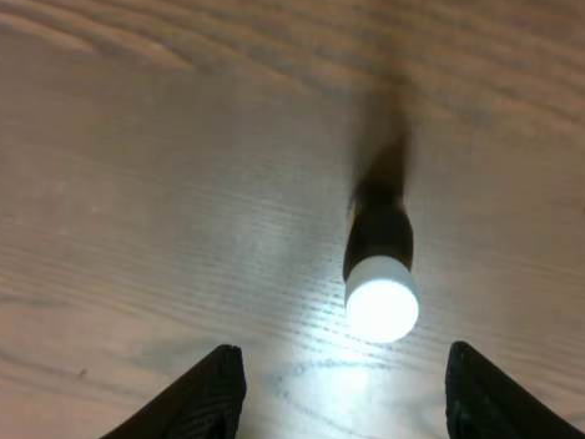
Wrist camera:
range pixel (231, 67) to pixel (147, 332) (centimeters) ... 20.3
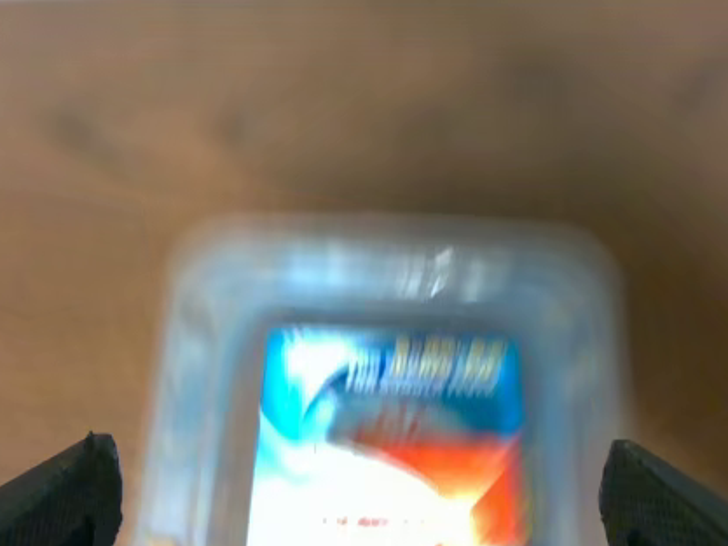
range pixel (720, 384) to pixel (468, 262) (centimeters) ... 12.6
